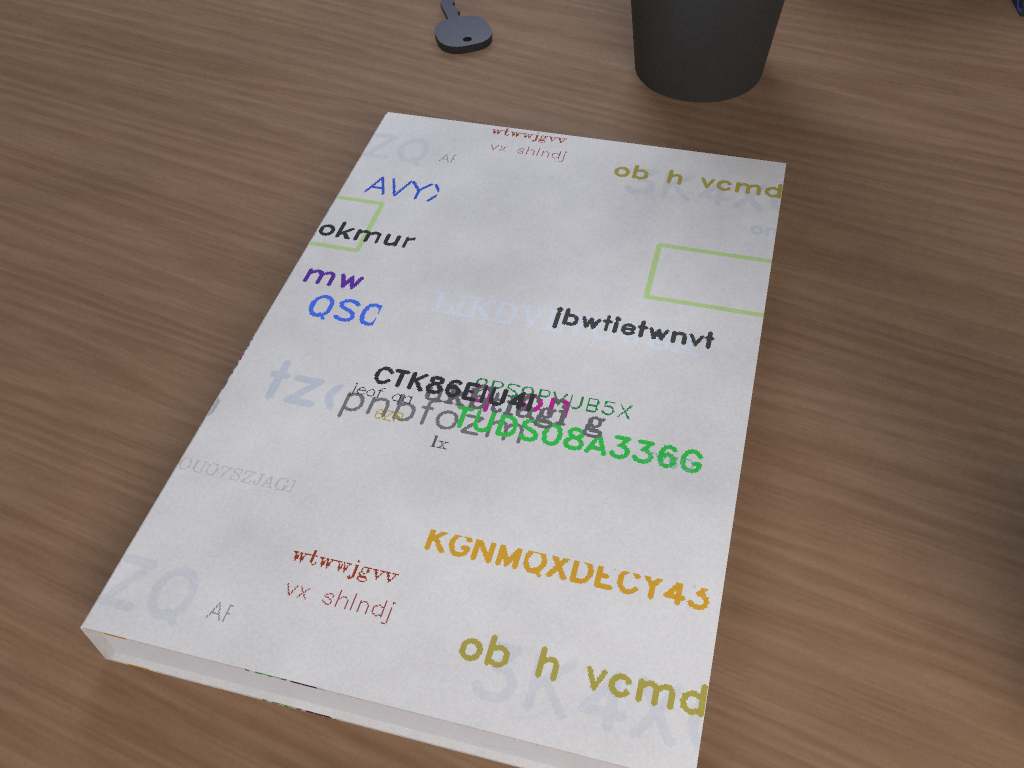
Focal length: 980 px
Report the depth value at the key seen at 461,31. (in cm) Return JSON. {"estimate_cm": 43.8}
What's the camera's distance to pixel 522,377? (in cm) Return JSON. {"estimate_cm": 28.5}
depth from camera for pixel 286,257
(in cm) Return JSON. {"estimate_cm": 35.1}
Pixel 688,291 — depth? (in cm) Return JSON. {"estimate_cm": 30.5}
What's the depth of the book seen at 477,454 in this frame? (in cm) Return JSON. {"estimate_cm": 26.8}
Is the camera more than 46 cm away from pixel 539,550? Return JSON. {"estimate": false}
Depth of pixel 274,591 from the viewer? (in cm) Return JSON. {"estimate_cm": 24.3}
Tell me the distance between the camera and pixel 82,693. (in cm) Return JSON. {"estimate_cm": 24.8}
